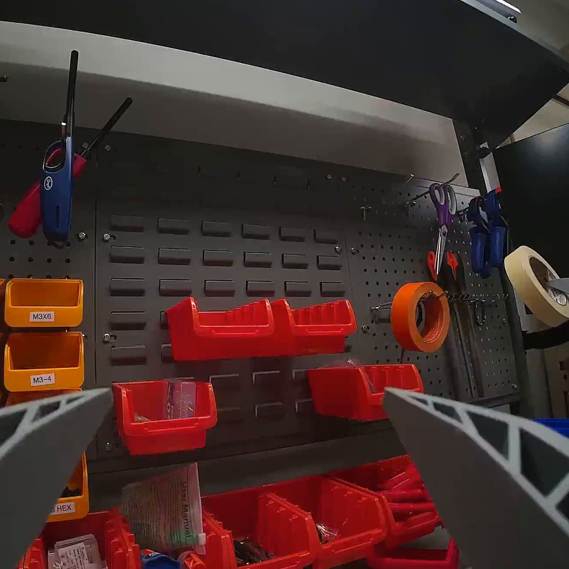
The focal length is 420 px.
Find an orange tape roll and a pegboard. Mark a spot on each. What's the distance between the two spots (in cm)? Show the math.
Orange tape roll: at (409, 296), depth ~ 68.1 cm
Pegboard: at (217, 224), depth ~ 70.8 cm
Offset in the image plane ~ 33.8 cm
Depth offset = 70.8 - 68.1 = 2.7 cm
Straight-line distance = sqrt(offset in the image plane**2 + depth offset**2) = sqrt(33.8**2 + 2.7**2) = 33.9 cm
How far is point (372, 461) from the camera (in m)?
0.732
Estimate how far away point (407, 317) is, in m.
0.671
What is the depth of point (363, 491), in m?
0.543
